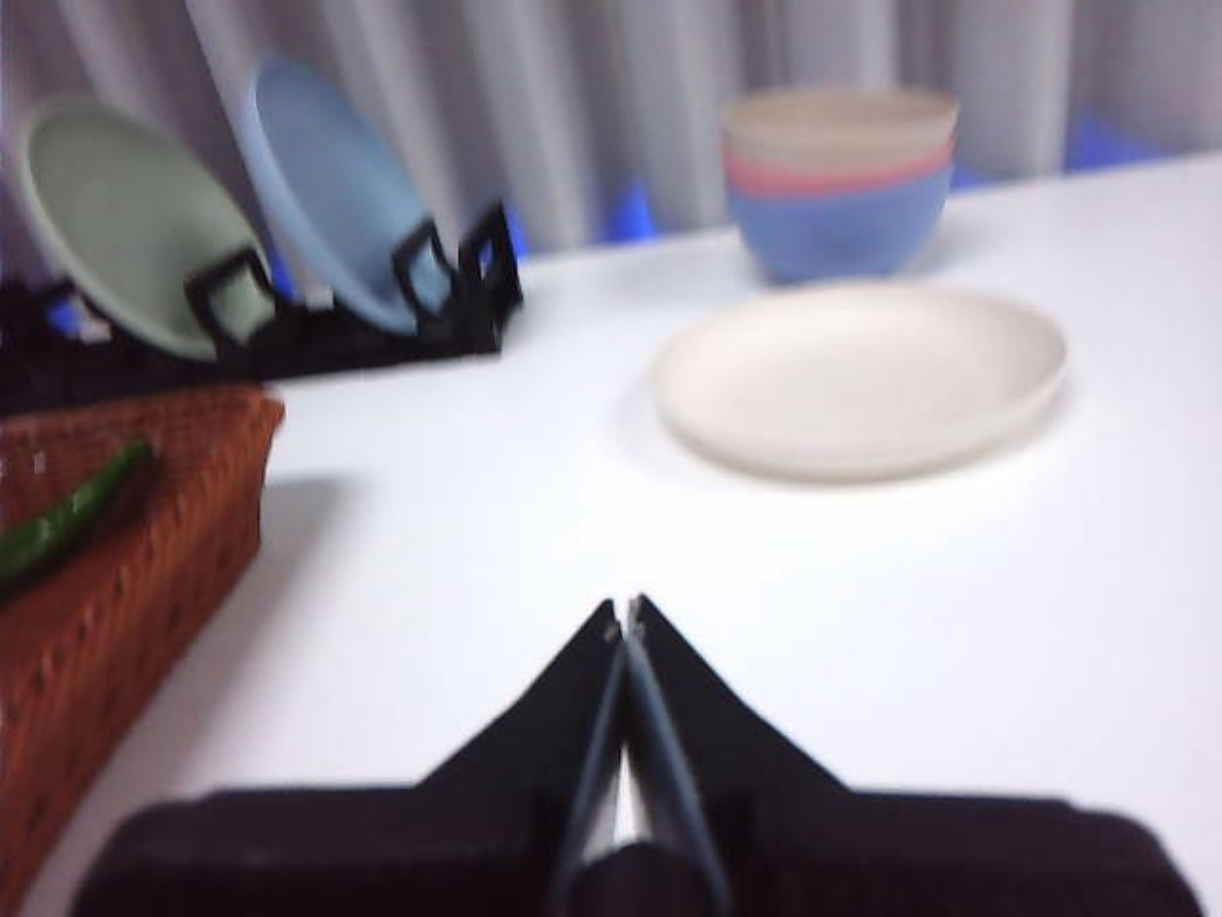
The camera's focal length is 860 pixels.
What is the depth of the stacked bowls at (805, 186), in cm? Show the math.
True size ≈ 14.1 cm
Opposite edges: (726, 186), (949, 186)
Size in pixels = 949 - 726 = 223 px
Depth = focal length · true size / size in pixels = 860 · 14.1 / 223 = 54.4 cm
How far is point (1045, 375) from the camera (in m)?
0.389
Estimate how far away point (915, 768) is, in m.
0.248
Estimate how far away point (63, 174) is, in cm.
55.9
